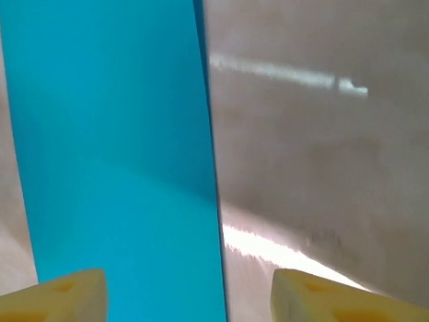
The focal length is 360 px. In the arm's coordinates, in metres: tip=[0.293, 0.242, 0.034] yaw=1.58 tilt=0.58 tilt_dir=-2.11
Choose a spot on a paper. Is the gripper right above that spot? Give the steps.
Paper: pixel (110, 155)
Spot straight below the gripper: (232, 244)
Offset right in the image ≈ -0.049 m
Offset up in the image ≈ 0.025 m
Image right, in the arm's axes = (cos(yaw), sin(yaw)) = (cos(1.58), sin(1.58)) = (-0.009, 1.000)
Image up, in the arm's axes = (-sin(yaw), cos(yaw)) = (-1.000, -0.009)
Move = offset right × image right + offset up × image up = -0.049 × (-0.009, 1.000) + 0.025 × (-1.000, -0.009) = (-0.025, -0.049) m
Goal = tip + move = (0.293, 0.242) + (-0.025, -0.049) = (0.268, 0.193) m
Distance to move = √((-0.025)² + (-0.049)²) = 0.055 m
Lined up (within 0.02 m)? 0.055 ≥ 0.02, so no
